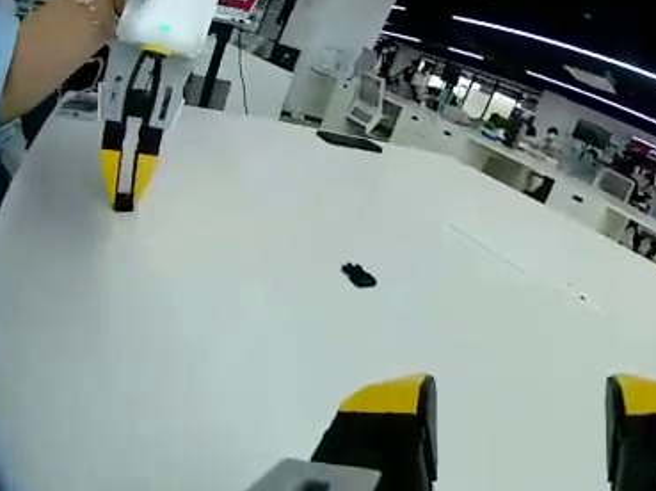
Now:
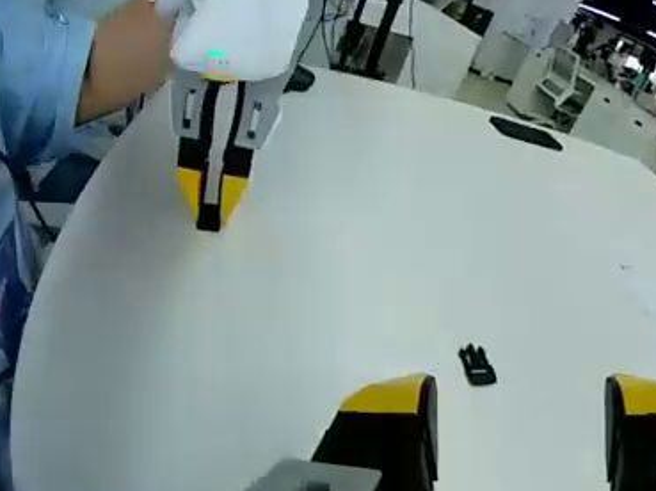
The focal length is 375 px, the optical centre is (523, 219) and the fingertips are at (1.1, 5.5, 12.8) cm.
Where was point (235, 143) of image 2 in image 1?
[149, 123]
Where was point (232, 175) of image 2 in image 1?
[145, 154]
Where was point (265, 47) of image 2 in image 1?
[196, 24]
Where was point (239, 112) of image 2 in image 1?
[154, 95]
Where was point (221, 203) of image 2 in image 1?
[134, 185]
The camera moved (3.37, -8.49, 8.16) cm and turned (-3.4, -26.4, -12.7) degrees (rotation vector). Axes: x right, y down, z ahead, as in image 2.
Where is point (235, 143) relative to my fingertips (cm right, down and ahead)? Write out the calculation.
Same point in image 1: (149, 123)
Lens distortion: too large to triangulate
Estimated depth ≈ 19.4 cm
Right of the camera ≈ -19.4 cm
Down from the camera ≈ -5.1 cm
Offset = (right, down, depth) - fingertips = (-19.4, -5.1, 19.4) - (1.1, 5.5, 12.8) = (-20.5, -10.6, 6.6) cm
Would the fingertips close on that exact spot? no
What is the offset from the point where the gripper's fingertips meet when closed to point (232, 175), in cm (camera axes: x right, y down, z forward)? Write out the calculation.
Same point in image 1: (145, 154)
Lens distortion: too large to triangulate
Estimated depth ≈ 20.5 cm
Right of the camera ≈ -20.6 cm
Down from the camera ≈ -3.1 cm
Offset = (right, down, depth) - fingertips = (-20.6, -3.1, 20.5) - (1.1, 5.5, 12.8) = (-21.7, -8.6, 7.7) cm
Would the fingertips close on that exact spot? no
